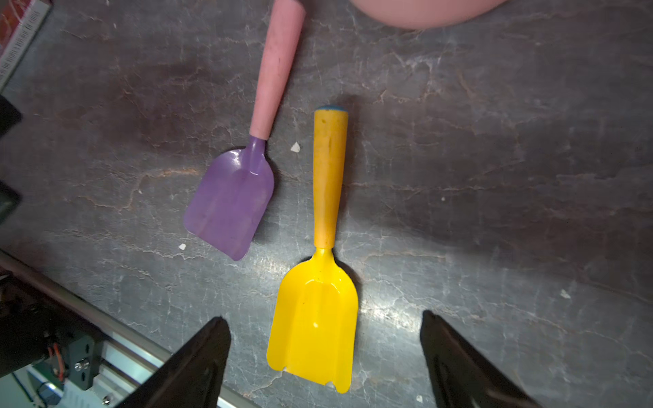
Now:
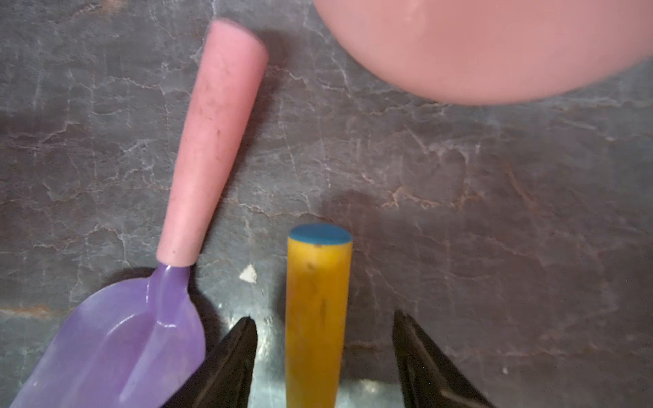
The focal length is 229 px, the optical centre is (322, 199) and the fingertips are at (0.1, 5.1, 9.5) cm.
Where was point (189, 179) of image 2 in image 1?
[264, 88]
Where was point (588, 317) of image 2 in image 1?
[503, 166]
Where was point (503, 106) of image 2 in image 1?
[458, 25]
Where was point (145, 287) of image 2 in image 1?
[243, 153]
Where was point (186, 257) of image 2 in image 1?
[263, 133]
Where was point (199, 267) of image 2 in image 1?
[269, 144]
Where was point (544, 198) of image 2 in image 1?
[482, 90]
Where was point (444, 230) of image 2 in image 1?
[412, 115]
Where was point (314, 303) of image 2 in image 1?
[325, 140]
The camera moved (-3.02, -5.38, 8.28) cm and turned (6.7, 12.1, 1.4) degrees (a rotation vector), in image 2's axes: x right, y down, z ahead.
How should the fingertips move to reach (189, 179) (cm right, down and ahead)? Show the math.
Match in image 1: (264, 88)
Lens distortion: small, but non-square pixels can throw off triangulation
Depth by eye ≈ 9.9 cm
Right of the camera = (x - centre x) × depth / focal length = (189 - 322) × 9.9 / 229 = -5.7 cm
Down from the camera = (y - centre y) × depth / focal length = (179 - 199) × 9.9 / 229 = -0.9 cm
From the fingertips = (right, down, depth) - fingertips = (-5.7, -0.9, 9.9) - (0.1, 5.1, 9.5) = (-5.8, -6.0, 0.4) cm
Would the fingertips close on that exact spot? no
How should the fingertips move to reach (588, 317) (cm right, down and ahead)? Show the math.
Match in image 1: (503, 166)
Lens distortion: small
Corrected for the turn = (503, 166) rotated by (-6.7, -12.1, -1.4) degrees = (433, 192)
Shift in x = 433 - 588 = -155 px
Pixels from centre = 433 - 322 = 111 px
Depth = (focal length × move right - pixels from centre × move ahead) / shift = (229 × (-3.02) - 111 × 8.28) / (-155) = (-691.58 - 919.08) / (-155) = -1610.66 / (-155) = 10.4 cm
Right of the camera ≈ 12.2 cm
Down from the camera ≈ 5.0 cm
From the fingertips = (right, down, depth) - fingertips = (12.2, 5.0, 10.4) - (0.1, 5.1, 9.5) = (12.1, -0.1, 0.9) cm
Would the fingertips close on that exact spot? no
